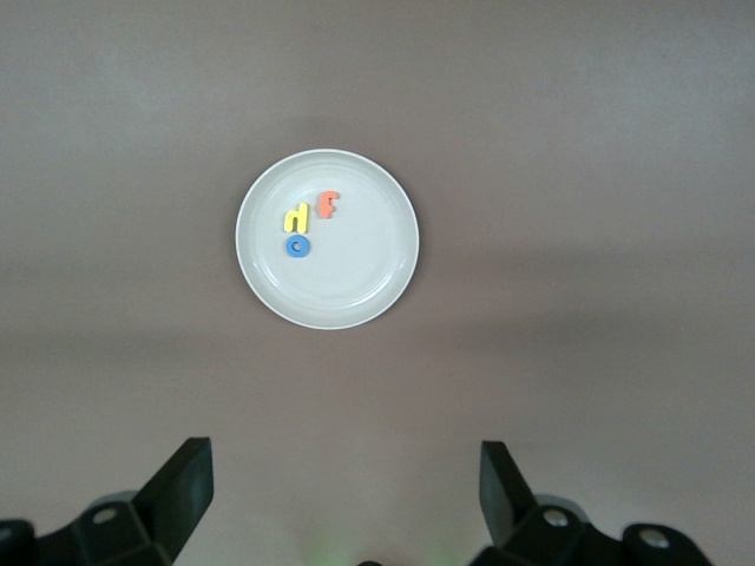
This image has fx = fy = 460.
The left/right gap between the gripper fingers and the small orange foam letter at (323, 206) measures 1.9 inches to the left.
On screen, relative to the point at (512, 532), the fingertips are higher.
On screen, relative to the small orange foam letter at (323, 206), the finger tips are lower.
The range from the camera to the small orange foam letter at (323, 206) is 19.9 inches.
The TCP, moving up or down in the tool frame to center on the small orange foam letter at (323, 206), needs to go 4.2 inches up.
